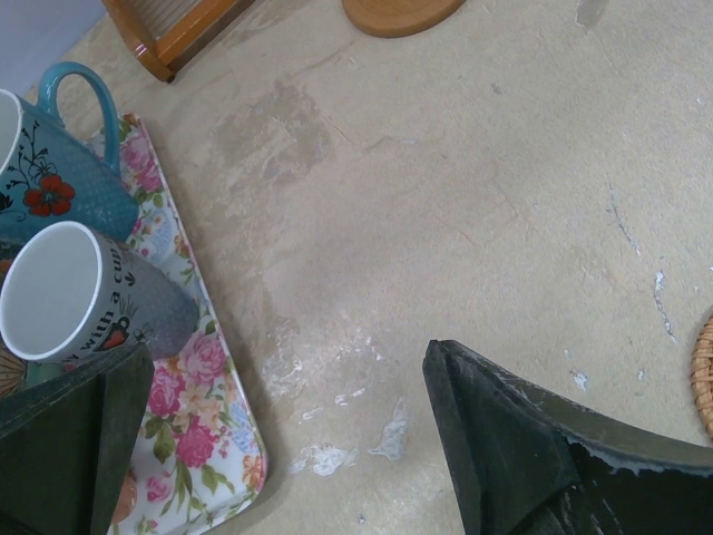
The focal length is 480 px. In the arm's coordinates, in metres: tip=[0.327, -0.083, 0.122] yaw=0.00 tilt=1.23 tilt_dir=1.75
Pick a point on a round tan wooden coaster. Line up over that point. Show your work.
Round tan wooden coaster: at (391, 25)
Where the gripper would land: (390, 390)
Gap right in the picture ≈ 0.017 m
Gap up in the picture ≈ 0.216 m
Picture right, in the arm's axes = (cos(yaw), sin(yaw)) = (cos(0.00), sin(0.00)) = (1.000, 0.000)
Picture up, in the arm's axes = (-sin(yaw), cos(yaw)) = (0.000, 1.000)
Move = gap right × picture right + gap up × picture up = 0.017 × (1.000, 0.000) + 0.216 × (0.000, 1.000) = (0.017, 0.216) m
New position = tip + move = (0.327, -0.083) + (0.017, 0.216) = (0.344, 0.133) m
Length of the move = √(0.017² + 0.216²) = 0.217 m
Lined up already (within 0.02 m)? 0.217 ≥ 0.02, so no
